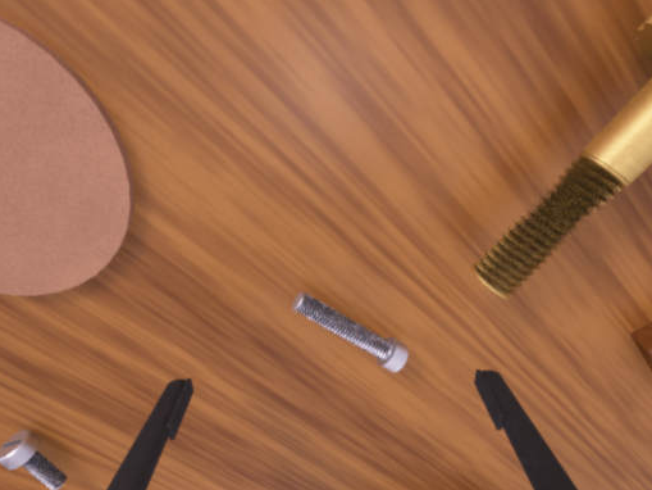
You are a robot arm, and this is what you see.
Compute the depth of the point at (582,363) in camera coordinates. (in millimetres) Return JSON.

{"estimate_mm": 177}

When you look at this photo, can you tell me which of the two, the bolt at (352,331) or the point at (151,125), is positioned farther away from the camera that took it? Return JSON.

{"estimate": "bolt at (352,331)"}

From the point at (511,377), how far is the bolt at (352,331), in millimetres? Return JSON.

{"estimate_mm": 82}

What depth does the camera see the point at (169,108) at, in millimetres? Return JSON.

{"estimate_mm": 123}

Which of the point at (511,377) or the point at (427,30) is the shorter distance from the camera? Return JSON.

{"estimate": "point at (427,30)"}

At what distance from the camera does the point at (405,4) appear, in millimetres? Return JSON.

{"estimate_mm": 111}

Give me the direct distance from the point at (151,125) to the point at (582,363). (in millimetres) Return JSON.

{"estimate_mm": 197}

